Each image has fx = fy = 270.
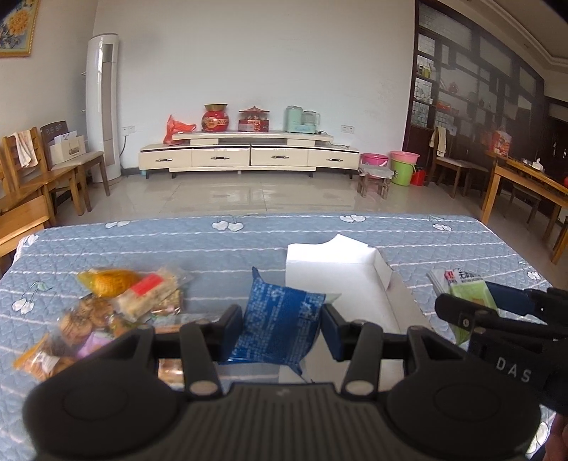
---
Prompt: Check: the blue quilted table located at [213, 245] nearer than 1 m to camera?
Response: Yes.

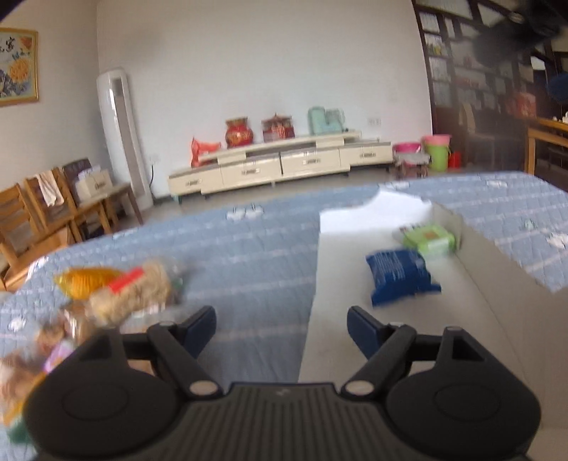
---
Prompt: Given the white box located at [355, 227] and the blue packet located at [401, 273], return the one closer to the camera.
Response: The nearer one is the blue packet.

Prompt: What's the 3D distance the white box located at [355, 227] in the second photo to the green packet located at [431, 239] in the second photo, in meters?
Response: Roughly 0.10 m in a straight line.

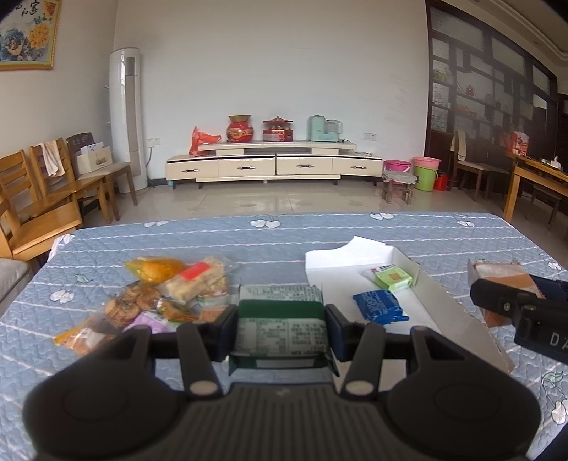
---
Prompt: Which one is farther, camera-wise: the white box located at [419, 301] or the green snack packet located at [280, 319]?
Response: Looks like the white box.

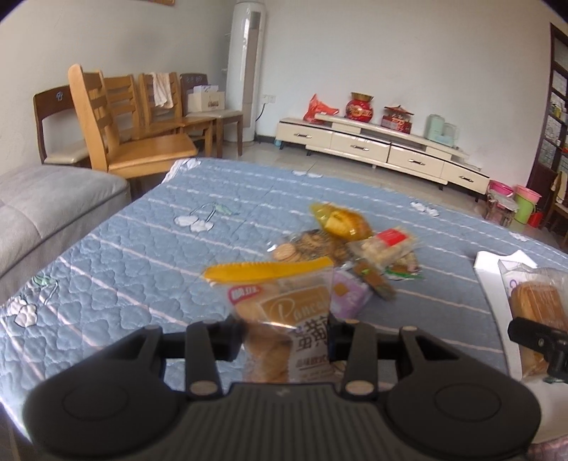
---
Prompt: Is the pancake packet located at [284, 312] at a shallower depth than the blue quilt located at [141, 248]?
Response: Yes.

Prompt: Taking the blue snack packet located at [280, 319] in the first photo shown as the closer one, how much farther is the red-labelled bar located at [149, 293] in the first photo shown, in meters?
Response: Looks like 0.16 m.

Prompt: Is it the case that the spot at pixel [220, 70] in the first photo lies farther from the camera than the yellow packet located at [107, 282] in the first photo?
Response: Yes.

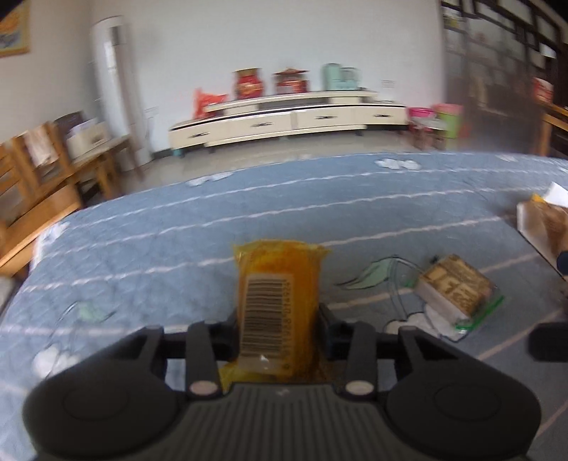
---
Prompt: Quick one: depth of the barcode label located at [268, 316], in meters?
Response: That's 0.11 m.

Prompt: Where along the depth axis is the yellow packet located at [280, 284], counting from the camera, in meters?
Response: Close to 0.12 m.

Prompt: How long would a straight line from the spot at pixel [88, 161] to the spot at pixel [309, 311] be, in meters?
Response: Approximately 1.71 m.

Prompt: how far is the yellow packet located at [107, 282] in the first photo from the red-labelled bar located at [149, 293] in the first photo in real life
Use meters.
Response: The distance is about 0.06 m.

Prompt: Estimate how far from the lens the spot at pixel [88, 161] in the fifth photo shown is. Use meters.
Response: Roughly 1.22 m from the viewpoint.

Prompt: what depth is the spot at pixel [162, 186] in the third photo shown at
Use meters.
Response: Close to 2.69 m.

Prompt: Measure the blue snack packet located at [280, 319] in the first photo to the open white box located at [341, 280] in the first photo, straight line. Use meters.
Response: About 0.28 m, straight-line.

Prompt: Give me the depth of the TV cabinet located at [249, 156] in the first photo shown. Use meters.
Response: Close to 2.41 m.

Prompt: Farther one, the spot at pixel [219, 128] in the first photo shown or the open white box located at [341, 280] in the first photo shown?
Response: The spot at pixel [219, 128] in the first photo shown is further.

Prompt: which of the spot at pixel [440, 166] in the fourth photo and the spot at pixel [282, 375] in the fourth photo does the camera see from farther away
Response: I'd go with the spot at pixel [440, 166] in the fourth photo.

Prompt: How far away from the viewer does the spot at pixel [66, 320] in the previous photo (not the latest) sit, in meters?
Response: 0.19 m, roughly.

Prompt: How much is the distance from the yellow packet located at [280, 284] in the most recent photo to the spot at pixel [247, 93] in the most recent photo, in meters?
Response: I'd say 2.42 m.

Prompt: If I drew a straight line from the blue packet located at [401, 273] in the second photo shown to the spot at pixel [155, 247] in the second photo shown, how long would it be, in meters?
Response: Estimated: 0.35 m.

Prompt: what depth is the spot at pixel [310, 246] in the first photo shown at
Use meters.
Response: It's roughly 0.43 m from the lens.

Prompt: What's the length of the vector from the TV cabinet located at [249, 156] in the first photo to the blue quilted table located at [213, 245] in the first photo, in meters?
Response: Around 2.14 m.

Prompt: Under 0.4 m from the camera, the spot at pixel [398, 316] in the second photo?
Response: Yes.

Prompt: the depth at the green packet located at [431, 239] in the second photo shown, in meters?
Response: It's roughly 0.24 m from the lens.

